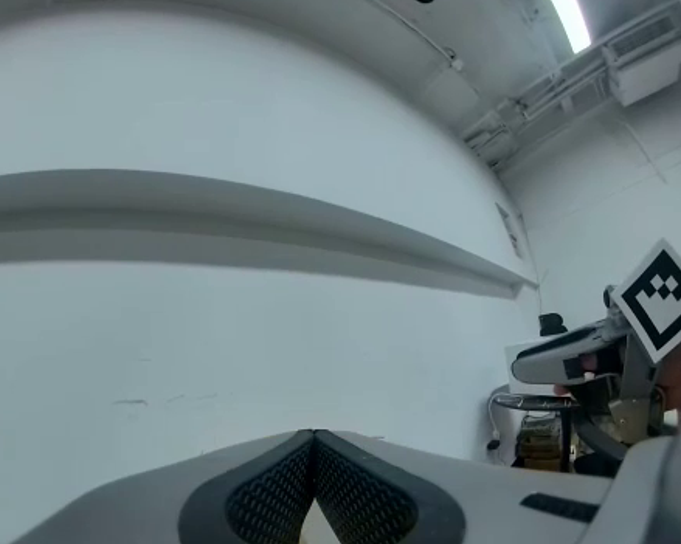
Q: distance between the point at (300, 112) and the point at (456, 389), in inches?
54.6 in or so.
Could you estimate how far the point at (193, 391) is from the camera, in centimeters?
That's 43.8 cm.
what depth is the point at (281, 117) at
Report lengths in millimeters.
The camera is 759 mm from the point at (281, 117).
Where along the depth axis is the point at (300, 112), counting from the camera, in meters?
Approximately 0.835 m.
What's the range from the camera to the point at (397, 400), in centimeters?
Maybe 76.8 cm.
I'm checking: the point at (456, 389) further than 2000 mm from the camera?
no
